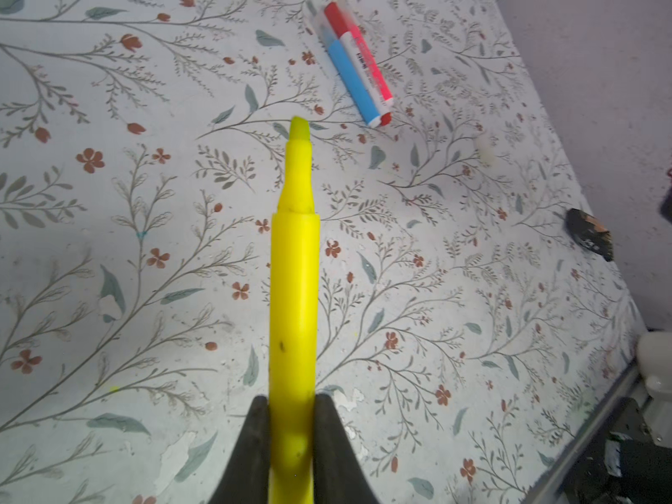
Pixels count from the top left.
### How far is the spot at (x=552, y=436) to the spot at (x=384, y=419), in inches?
9.3 inches

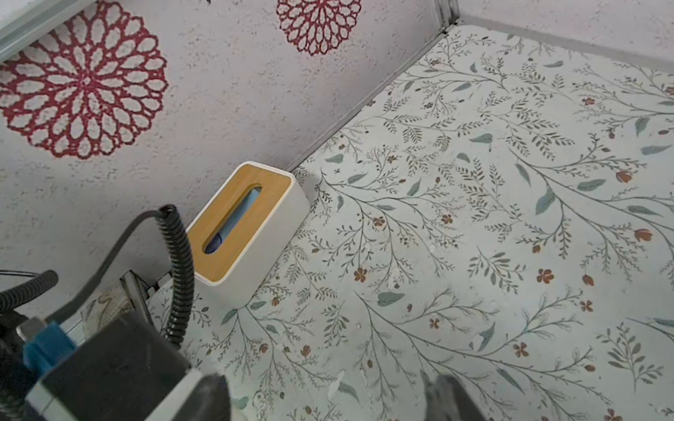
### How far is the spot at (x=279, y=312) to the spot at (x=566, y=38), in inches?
22.7 inches

